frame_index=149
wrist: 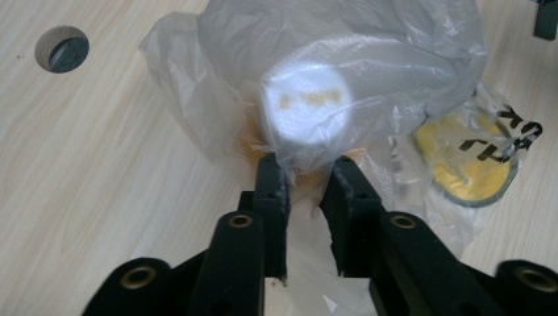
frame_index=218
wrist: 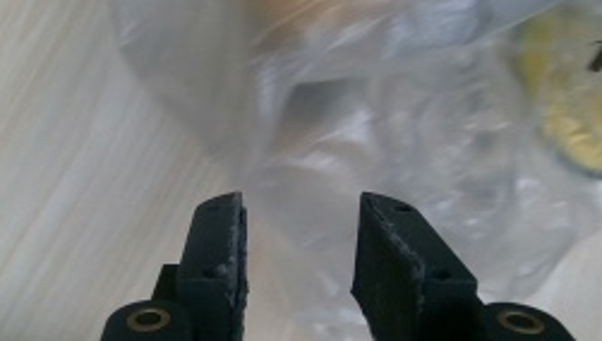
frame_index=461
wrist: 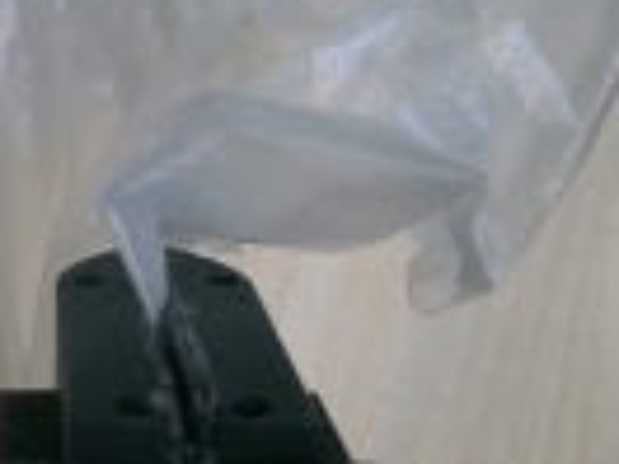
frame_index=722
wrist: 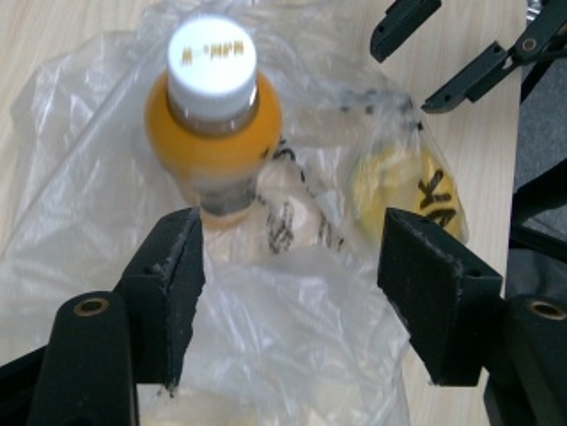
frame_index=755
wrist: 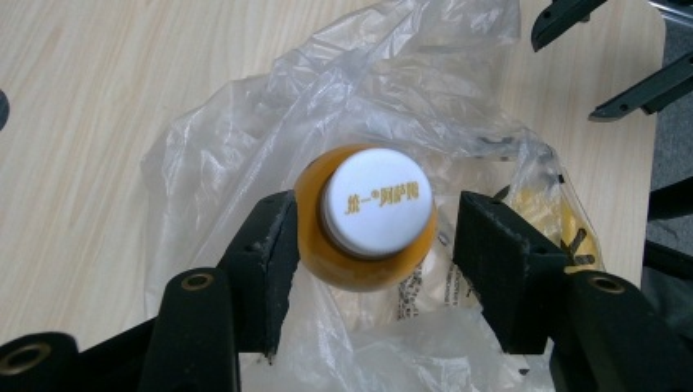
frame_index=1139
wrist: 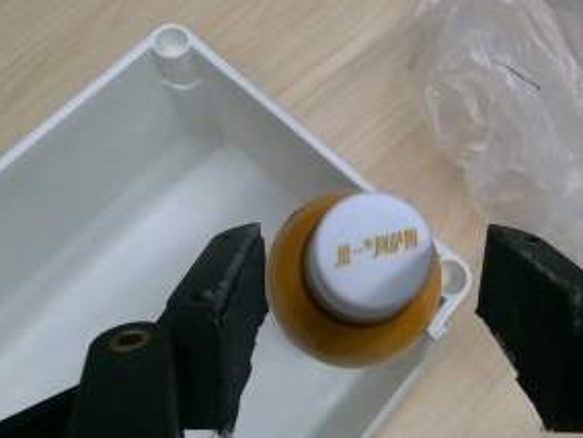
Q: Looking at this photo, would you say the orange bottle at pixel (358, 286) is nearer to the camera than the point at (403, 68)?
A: yes
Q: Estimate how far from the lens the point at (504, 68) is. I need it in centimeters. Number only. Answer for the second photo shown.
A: 28.4
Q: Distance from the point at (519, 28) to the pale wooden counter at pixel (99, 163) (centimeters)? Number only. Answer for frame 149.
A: 43.5
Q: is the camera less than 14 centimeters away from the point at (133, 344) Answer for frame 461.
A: yes
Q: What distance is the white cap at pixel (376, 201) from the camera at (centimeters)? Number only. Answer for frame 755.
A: 8.5
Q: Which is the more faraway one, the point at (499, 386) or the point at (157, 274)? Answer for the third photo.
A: point at (499, 386)
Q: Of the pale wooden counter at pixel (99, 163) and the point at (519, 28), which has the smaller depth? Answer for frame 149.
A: pale wooden counter at pixel (99, 163)
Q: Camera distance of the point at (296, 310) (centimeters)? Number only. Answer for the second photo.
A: 26.1
